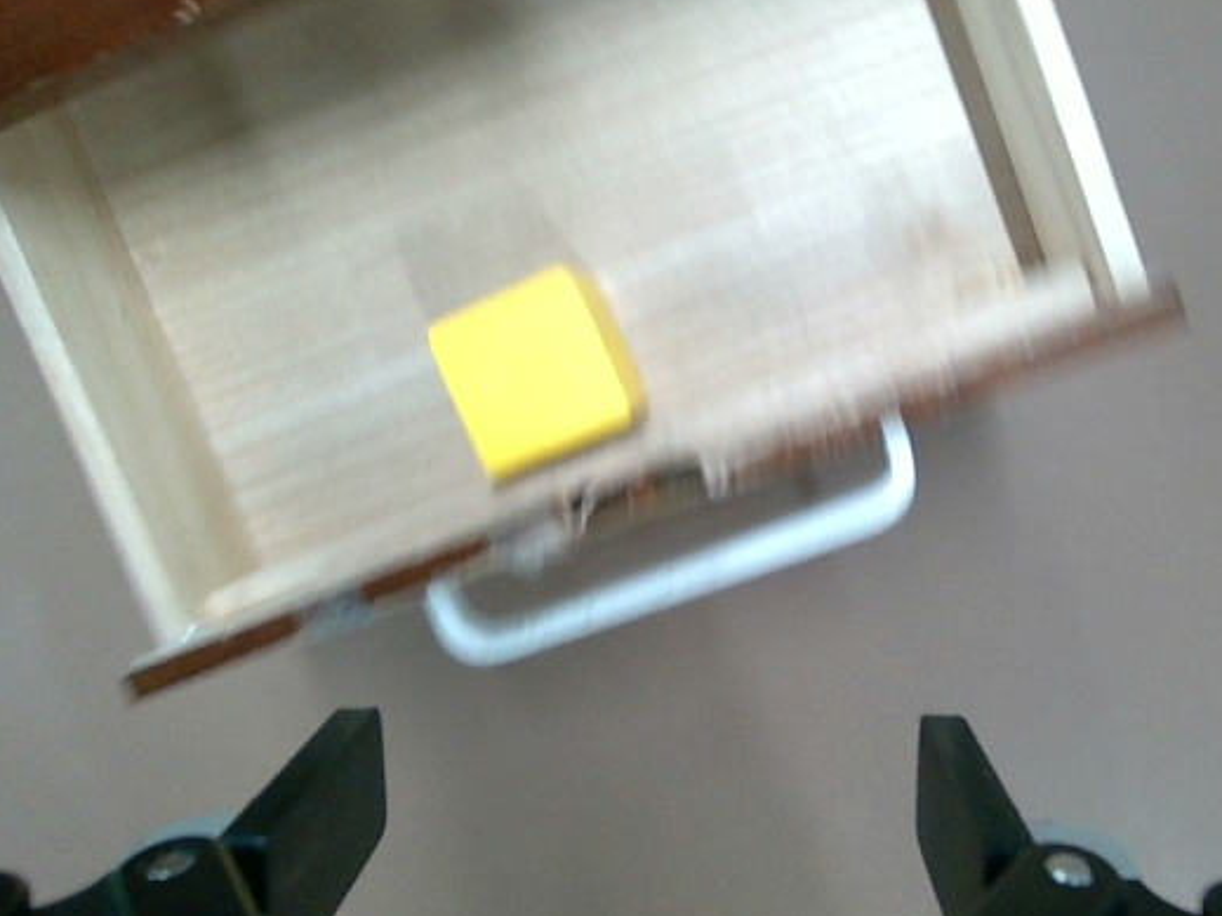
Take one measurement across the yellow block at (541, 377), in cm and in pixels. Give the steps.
Real size ≈ 5.3 cm
Edge pixels: (501, 291), (575, 451)
Size in pixels = √((575 - 501)² + (451 - 291)²) = 176 px
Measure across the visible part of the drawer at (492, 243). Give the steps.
Real size ≈ 32.8 cm
Edge pixels: (61, 411), (1058, 23)
Size in pixels = √((1058 - 61)² + (411 - 23)²) = 1070 px
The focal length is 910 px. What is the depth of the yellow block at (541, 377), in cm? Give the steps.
Distance = focal length · real size / size in pixels = 910 · 5.3 / 176 = 27.4 cm
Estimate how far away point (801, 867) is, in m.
0.439
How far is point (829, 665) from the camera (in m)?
0.436
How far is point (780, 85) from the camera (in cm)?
31.1
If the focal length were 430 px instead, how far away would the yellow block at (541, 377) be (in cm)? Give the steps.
Distance = focal length · real size / size in pixels = 430 · 5.3 / 176 = 12.9 cm
